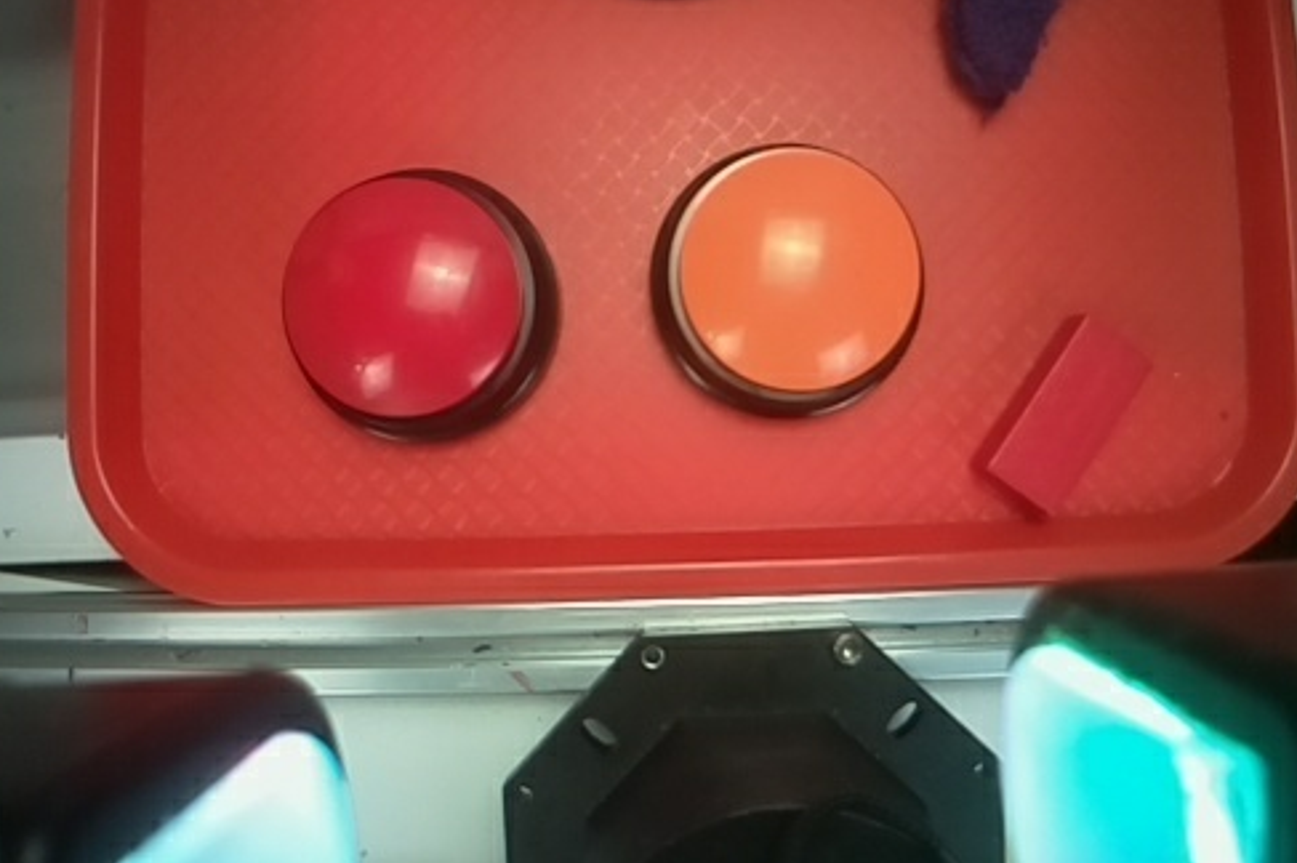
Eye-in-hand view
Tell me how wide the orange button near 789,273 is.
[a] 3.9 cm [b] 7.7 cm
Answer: [b]
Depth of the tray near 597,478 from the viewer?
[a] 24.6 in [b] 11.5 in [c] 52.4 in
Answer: [b]
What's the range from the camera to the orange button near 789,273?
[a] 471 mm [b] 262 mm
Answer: [b]
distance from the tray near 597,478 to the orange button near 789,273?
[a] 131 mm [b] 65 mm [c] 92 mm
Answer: [c]
